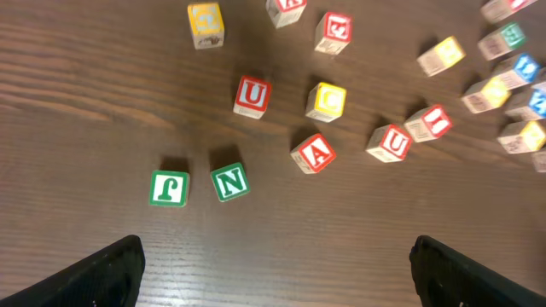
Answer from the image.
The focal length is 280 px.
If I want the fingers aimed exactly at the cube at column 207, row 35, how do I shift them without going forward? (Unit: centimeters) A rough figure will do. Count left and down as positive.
[6, -6]
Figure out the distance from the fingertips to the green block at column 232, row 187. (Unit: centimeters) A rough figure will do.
16
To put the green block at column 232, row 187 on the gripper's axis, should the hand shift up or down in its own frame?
down
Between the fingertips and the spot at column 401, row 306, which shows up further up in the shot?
the fingertips
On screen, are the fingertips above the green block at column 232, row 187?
no
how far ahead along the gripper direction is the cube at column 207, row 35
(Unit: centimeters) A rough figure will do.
22
